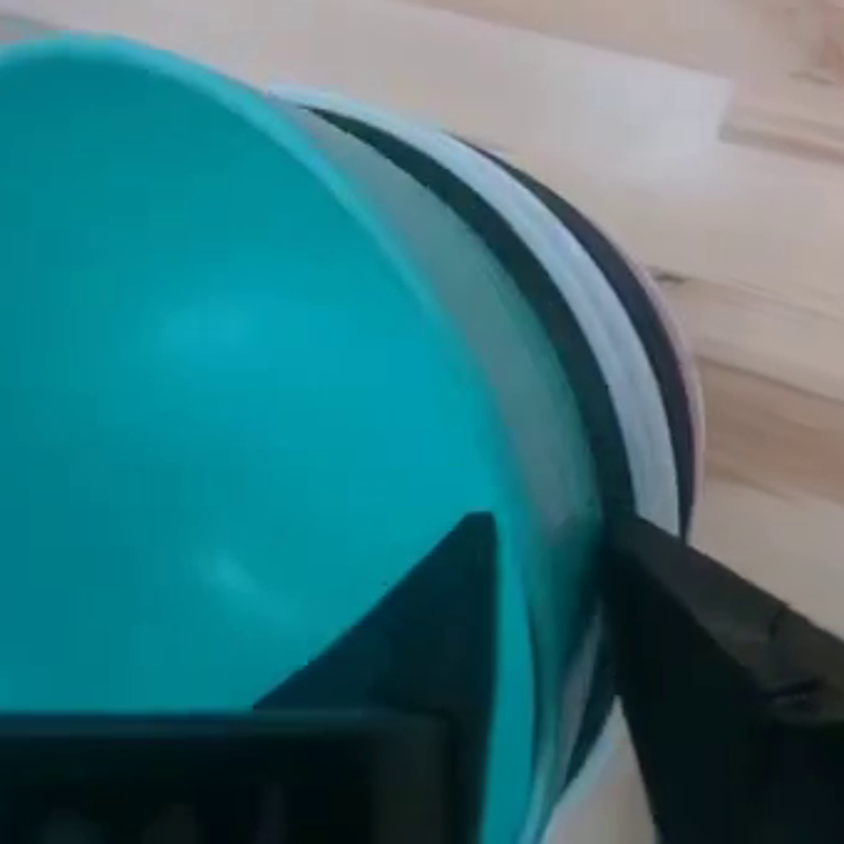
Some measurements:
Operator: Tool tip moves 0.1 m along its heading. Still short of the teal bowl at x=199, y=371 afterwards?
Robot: no
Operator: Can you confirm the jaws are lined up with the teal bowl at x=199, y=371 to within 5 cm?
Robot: no
